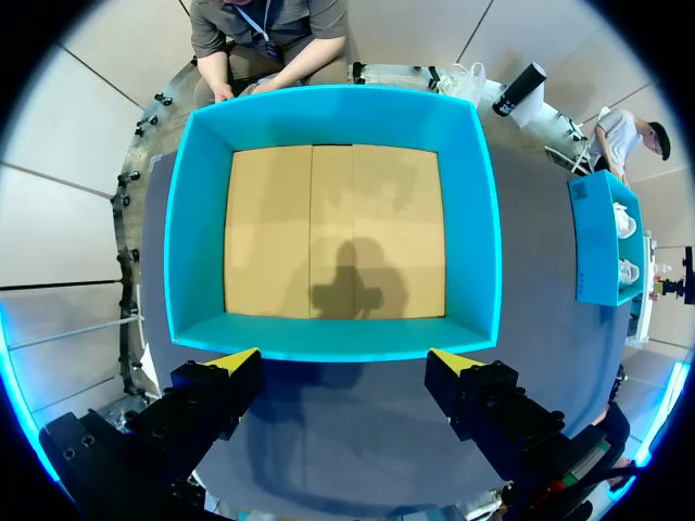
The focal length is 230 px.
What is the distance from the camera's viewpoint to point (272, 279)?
34.0cm

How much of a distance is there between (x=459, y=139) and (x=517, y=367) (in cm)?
44.6

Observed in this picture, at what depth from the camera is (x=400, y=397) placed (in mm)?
344

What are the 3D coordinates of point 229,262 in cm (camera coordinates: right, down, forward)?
(-18.8, -0.6, 33.9)

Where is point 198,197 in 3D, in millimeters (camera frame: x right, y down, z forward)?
(-201, -94, 257)

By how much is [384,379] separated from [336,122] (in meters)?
0.40

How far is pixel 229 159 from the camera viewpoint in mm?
330

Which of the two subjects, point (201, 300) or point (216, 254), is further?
point (216, 254)

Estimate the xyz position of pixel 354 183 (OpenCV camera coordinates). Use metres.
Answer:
(0.014, -0.127, 0.341)

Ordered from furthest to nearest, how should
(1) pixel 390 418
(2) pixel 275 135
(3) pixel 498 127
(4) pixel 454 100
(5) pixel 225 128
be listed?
(3) pixel 498 127, (1) pixel 390 418, (2) pixel 275 135, (5) pixel 225 128, (4) pixel 454 100

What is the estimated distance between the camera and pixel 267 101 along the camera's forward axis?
219mm

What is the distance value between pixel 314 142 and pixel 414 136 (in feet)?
0.52

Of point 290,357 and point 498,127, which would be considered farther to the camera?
point 498,127

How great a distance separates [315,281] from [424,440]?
38.5 centimetres

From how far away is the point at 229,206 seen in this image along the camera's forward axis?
339 mm

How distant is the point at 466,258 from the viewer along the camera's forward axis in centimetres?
27.6

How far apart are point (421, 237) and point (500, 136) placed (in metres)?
1.53

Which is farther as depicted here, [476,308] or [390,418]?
[390,418]

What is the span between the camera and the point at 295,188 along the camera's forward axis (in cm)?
34.0

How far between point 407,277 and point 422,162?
0.19 meters

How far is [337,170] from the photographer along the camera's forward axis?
340mm

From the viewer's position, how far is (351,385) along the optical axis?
344 millimetres

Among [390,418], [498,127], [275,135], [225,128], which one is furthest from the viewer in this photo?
[498,127]
